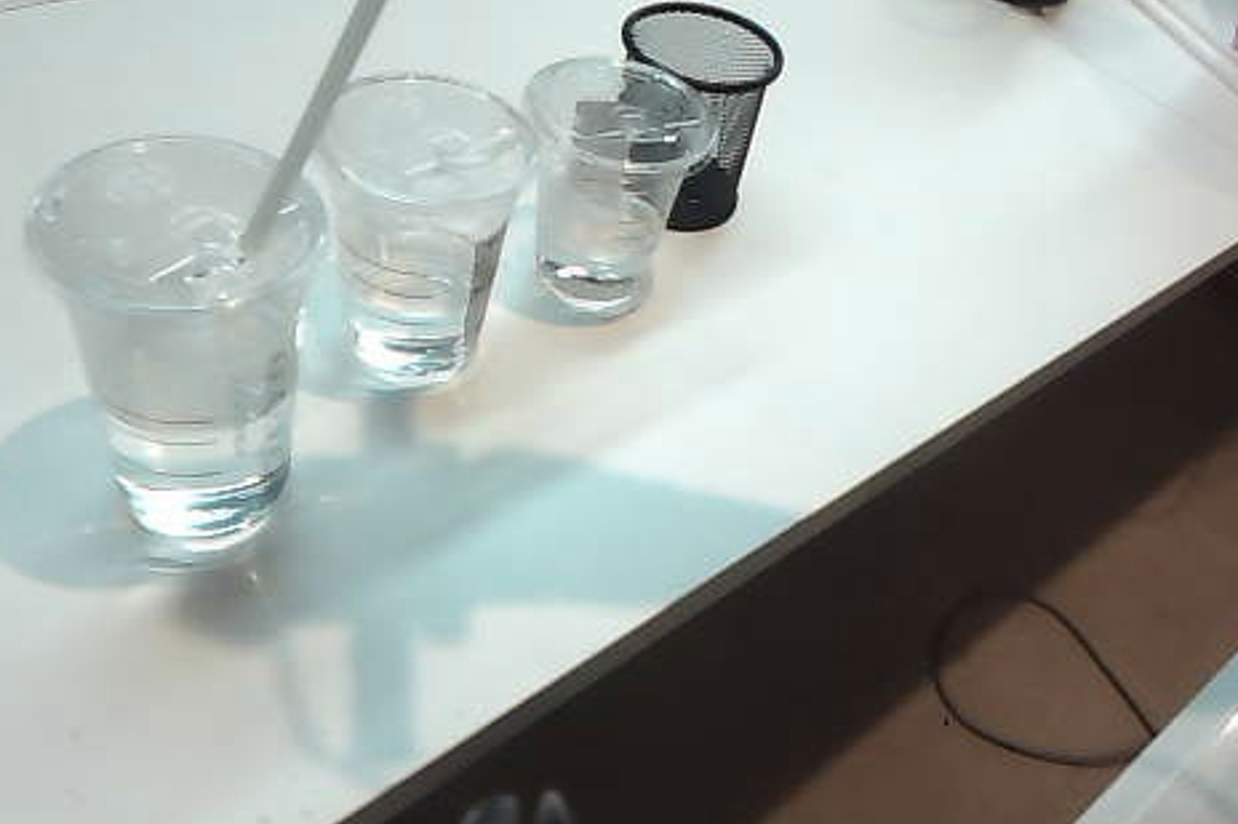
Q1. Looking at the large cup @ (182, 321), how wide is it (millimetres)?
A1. 76 mm

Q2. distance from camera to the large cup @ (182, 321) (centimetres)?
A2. 39.1 cm

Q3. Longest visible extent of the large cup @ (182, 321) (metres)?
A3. 0.152 m

